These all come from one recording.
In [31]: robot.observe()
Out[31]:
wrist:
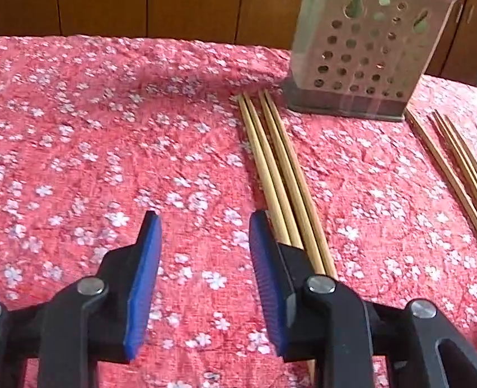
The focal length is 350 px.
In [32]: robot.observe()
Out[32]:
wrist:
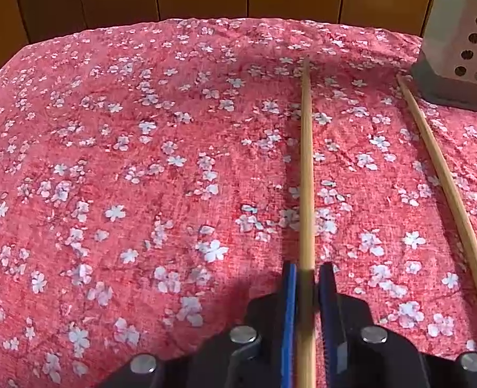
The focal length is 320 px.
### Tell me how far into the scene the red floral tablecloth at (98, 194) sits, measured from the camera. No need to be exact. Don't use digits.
sixteen centimetres

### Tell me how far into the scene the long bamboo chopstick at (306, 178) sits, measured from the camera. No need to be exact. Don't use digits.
fifteen centimetres

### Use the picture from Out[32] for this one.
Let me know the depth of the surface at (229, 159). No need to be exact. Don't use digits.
seventeen centimetres

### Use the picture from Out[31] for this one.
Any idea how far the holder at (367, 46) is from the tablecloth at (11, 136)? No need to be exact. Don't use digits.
thirty centimetres

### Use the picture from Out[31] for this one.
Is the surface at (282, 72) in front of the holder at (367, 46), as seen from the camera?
nope

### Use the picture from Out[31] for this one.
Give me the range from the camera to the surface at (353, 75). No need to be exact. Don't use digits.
twenty-eight centimetres

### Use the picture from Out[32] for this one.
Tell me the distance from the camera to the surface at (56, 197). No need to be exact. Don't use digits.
sixteen centimetres

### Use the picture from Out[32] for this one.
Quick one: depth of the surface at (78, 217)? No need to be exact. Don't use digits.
fifteen centimetres

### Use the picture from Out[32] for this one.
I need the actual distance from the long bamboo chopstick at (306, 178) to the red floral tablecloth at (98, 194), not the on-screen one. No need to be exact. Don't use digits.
eleven centimetres

